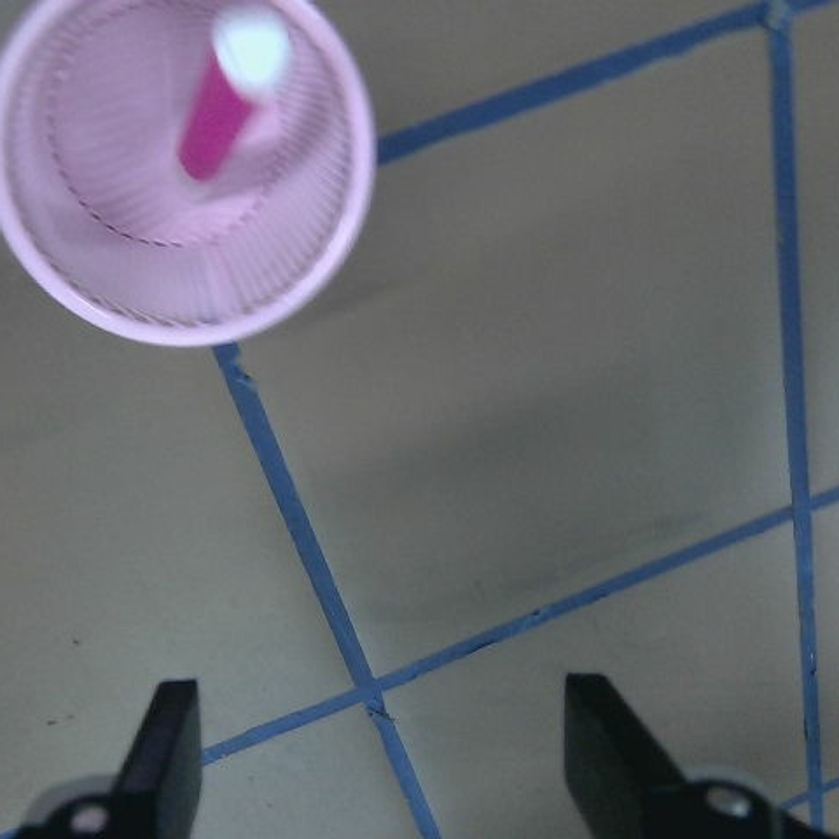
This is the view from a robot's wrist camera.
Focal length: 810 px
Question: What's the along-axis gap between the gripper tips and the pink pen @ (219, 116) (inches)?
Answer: 3.0 in

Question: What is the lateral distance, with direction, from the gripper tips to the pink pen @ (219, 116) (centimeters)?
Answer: 3.9 cm to the left

